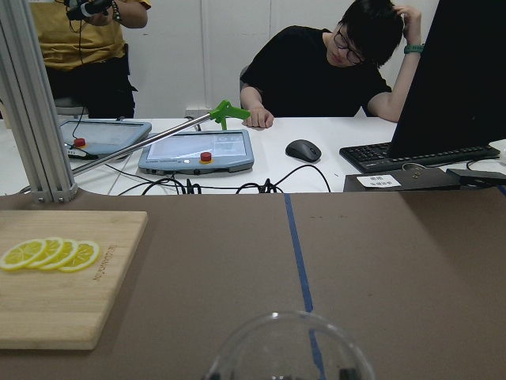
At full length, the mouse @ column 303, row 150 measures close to 10 cm.
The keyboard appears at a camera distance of 98 cm.
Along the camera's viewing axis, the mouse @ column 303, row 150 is 101 cm out.
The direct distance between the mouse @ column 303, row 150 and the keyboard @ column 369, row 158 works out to 18 cm.
